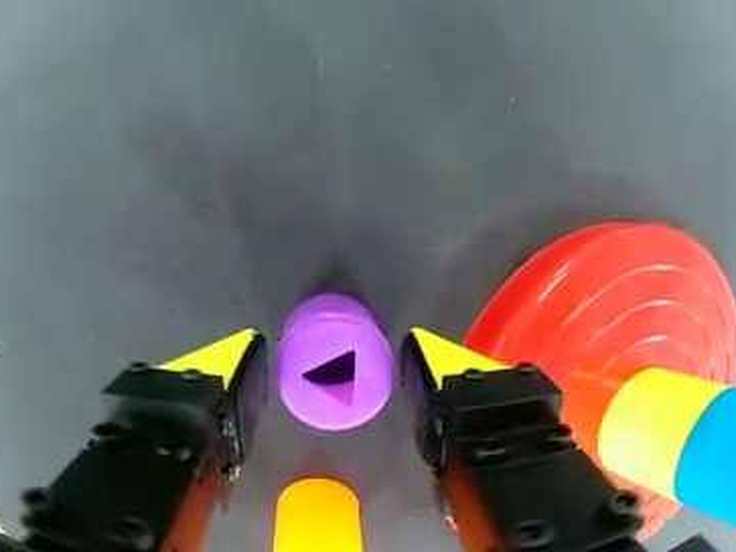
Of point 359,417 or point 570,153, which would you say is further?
point 570,153

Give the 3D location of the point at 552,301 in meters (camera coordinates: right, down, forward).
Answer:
(0.065, 0.011, 0.142)

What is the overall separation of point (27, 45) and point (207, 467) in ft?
0.68

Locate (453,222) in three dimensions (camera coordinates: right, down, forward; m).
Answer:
(0.032, -0.020, 0.159)

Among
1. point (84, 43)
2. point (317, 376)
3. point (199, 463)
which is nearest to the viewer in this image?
point (199, 463)

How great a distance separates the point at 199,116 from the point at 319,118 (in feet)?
0.15

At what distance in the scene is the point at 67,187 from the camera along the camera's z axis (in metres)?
0.14

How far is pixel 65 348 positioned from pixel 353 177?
13.8 centimetres

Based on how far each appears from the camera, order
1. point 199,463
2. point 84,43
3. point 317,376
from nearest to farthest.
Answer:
1. point 199,463
2. point 317,376
3. point 84,43

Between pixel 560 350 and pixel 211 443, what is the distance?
4.61 inches

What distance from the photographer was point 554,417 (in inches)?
2.84

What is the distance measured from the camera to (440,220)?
0.16 meters

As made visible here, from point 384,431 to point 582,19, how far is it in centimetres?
20.9

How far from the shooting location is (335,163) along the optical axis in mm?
154

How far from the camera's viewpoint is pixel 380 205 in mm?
156

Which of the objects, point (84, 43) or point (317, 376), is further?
point (84, 43)

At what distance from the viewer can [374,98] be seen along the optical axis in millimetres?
155

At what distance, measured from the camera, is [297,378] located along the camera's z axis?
10.6 centimetres

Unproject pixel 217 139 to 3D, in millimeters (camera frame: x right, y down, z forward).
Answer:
(-57, -50, 149)

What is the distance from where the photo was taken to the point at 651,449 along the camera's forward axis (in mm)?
118

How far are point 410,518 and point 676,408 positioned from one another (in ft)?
0.36

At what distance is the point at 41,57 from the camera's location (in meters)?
0.14

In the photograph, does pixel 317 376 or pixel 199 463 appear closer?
pixel 199 463
